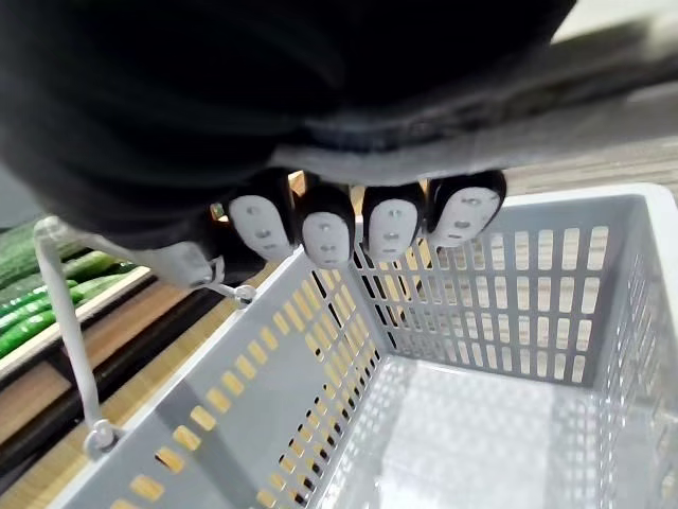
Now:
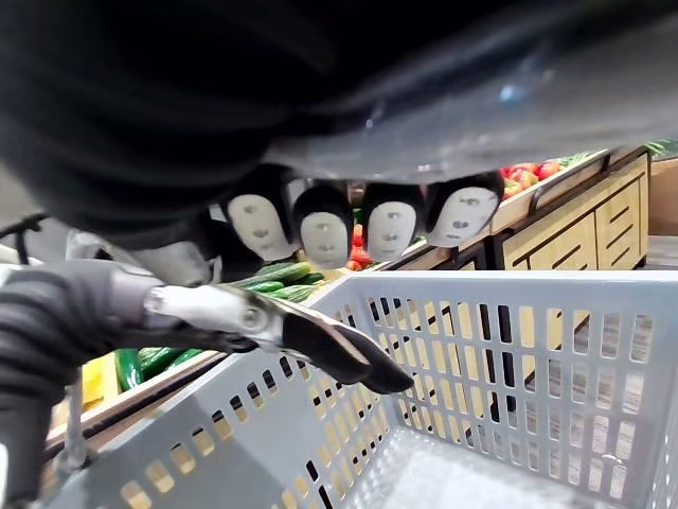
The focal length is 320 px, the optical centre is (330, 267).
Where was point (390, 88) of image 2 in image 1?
moved
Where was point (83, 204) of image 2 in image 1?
on the gripper
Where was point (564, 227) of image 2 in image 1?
hidden
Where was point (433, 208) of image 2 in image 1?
on the gripper
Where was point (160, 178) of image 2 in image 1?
on the gripper
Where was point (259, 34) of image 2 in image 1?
on the gripper
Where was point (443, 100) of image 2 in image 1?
moved
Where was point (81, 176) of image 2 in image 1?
on the gripper
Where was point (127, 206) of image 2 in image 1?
on the gripper
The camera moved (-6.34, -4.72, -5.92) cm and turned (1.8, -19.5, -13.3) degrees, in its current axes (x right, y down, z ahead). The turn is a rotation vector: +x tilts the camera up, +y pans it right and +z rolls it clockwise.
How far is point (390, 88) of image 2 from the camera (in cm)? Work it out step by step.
In image 1: it moved, so can't triangulate
Depth by eye ≈ 5.5 cm
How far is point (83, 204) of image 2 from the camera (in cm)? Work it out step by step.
In image 1: it moves with the camera, so can't triangulate
Depth by eye ≈ 6.1 cm
